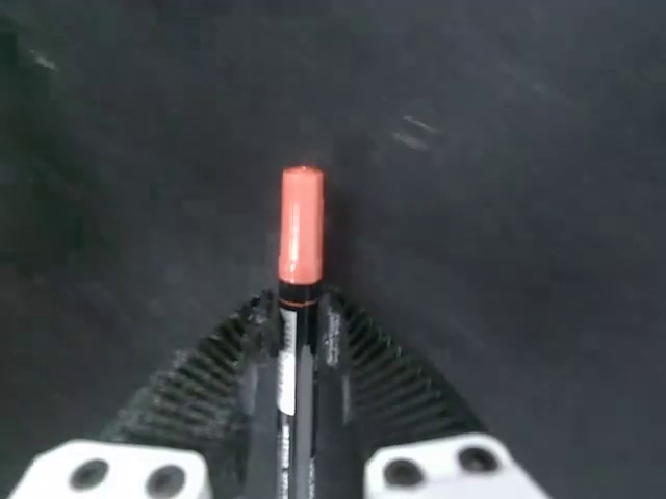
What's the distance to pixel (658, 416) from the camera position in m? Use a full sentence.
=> The camera is separated from pixel (658, 416) by 0.149 metres.
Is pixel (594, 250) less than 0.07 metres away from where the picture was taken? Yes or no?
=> No.
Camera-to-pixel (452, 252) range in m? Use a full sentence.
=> Along the camera's viewing axis, pixel (452, 252) is 0.132 metres out.
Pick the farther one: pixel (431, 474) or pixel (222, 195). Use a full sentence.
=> When pixel (431, 474) and pixel (222, 195) are compared by camera distance, the farther is pixel (222, 195).
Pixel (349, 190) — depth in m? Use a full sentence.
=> The camera is separated from pixel (349, 190) by 0.126 metres.
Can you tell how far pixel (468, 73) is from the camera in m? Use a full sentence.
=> By my estimate, pixel (468, 73) is 0.116 metres from the camera.
